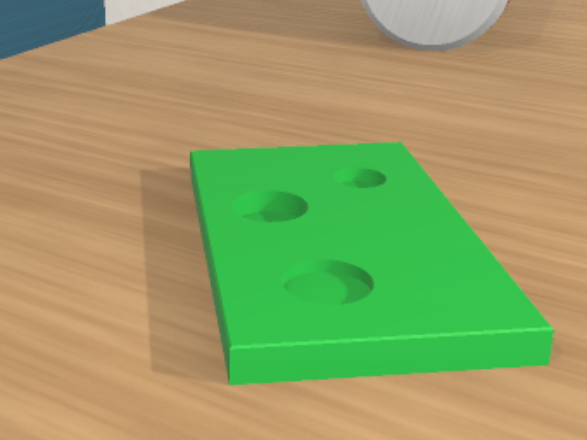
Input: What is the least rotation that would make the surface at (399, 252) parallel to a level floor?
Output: 0°
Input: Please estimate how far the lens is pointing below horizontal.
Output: 25°
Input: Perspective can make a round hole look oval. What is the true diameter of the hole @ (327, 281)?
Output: 2 cm
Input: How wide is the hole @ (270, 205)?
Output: 2 cm
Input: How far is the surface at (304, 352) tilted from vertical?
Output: 2°
